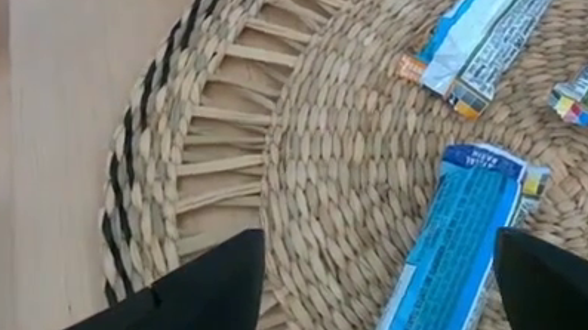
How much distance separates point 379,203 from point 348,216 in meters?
0.014

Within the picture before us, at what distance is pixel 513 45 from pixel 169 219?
166 millimetres

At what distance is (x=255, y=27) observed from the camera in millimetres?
235

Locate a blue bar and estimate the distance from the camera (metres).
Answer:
[446, 264], 0.165 metres

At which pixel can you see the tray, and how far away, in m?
[203,191], 0.210 m

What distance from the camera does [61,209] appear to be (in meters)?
0.220

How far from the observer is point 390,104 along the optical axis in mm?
210

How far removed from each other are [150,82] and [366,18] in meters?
0.106

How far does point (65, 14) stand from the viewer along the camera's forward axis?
0.860 feet

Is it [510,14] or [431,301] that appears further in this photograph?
[510,14]

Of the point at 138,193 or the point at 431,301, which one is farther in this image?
the point at 138,193

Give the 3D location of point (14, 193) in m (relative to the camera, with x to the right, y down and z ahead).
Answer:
(-0.125, 0.013, 0.227)

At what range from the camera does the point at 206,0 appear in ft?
0.801

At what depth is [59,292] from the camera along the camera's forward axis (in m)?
0.206

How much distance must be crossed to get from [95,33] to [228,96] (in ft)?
0.278

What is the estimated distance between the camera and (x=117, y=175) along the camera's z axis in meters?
0.217

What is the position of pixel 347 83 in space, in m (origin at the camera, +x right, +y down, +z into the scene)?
(0.025, -0.037, 0.217)

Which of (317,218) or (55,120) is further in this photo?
(55,120)

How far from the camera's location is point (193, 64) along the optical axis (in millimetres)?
232
